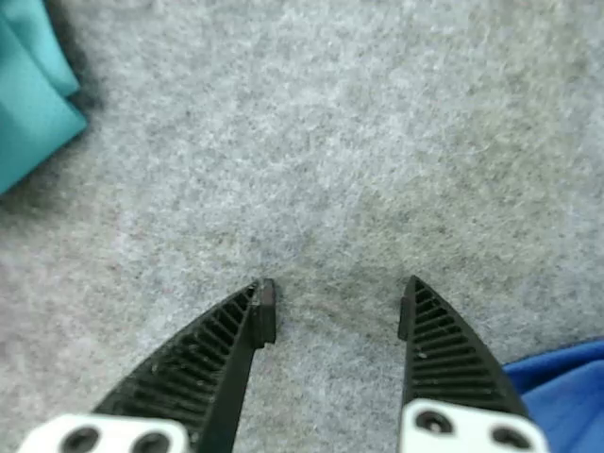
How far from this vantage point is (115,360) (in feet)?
0.42

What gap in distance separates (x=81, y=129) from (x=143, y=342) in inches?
2.44

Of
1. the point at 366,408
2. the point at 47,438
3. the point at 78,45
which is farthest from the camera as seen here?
the point at 366,408

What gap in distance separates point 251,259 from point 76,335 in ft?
0.18

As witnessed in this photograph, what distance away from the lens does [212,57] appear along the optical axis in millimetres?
111

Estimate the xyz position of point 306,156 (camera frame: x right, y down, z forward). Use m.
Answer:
(0.004, -0.018, 0.116)

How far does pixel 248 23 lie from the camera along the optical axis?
0.11 metres

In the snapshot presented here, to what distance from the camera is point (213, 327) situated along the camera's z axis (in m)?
0.10

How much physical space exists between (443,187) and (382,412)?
7.2 cm

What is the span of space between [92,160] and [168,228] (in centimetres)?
2.6

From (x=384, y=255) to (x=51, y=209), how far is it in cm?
9.3

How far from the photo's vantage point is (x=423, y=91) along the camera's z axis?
11.3 centimetres

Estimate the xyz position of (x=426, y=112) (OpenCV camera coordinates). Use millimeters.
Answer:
(36, -29, 115)

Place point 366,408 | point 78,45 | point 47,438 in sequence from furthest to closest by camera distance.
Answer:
point 366,408, point 78,45, point 47,438

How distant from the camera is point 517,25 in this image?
0.11 metres

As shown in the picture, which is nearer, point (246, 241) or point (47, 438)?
point (47, 438)

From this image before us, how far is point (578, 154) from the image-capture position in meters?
0.12

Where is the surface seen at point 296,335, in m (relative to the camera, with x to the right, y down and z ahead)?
(0.001, 0.034, 0.128)

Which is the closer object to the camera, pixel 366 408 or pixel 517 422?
pixel 517 422

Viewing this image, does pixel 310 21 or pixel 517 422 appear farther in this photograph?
pixel 310 21

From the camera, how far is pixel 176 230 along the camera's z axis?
0.393 ft

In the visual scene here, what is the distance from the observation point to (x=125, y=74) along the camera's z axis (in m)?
0.11

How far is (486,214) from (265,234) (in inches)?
2.46
